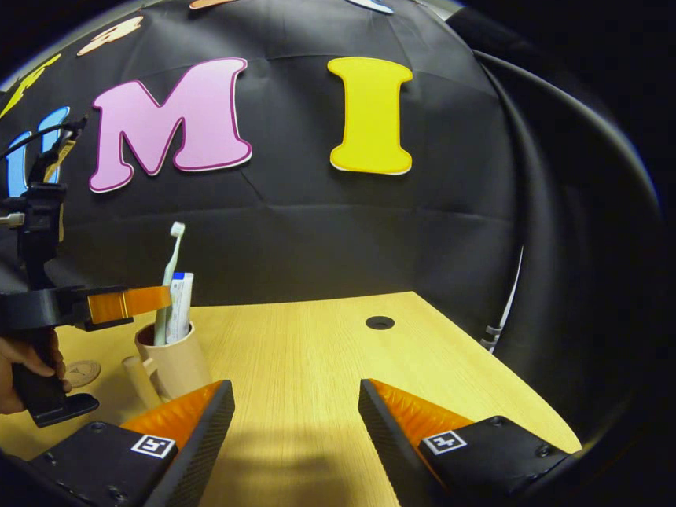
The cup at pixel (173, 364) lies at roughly 0.209 meters from the camera.
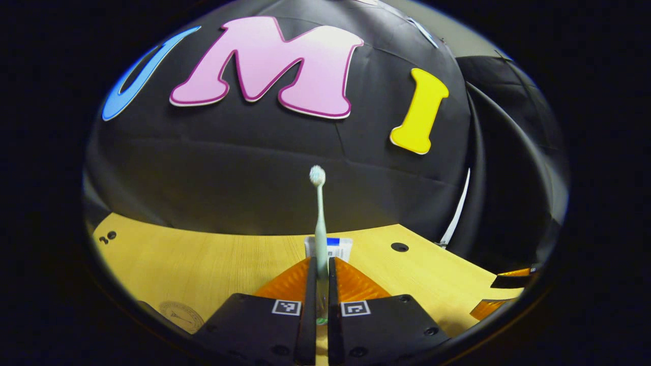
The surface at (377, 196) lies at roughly 0.419 meters from the camera.
